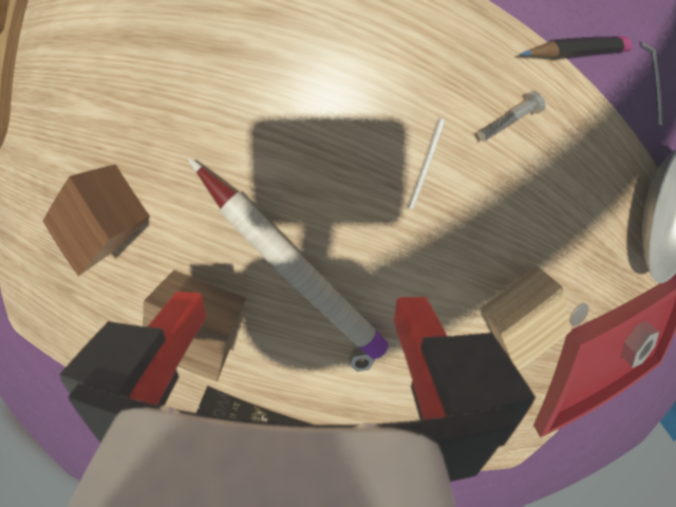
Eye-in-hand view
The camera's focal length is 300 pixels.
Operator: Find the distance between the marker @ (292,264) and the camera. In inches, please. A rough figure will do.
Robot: Estimated at 5 in.
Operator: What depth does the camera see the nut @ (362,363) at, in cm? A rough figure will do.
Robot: 17 cm or so.
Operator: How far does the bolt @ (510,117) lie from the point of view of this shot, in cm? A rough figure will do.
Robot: Somewhere near 11 cm.
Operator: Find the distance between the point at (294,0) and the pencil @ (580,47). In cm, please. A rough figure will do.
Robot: Roughly 15 cm.
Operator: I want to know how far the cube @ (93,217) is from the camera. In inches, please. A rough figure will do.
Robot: 4 in, roughly.
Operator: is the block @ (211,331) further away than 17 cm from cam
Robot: no
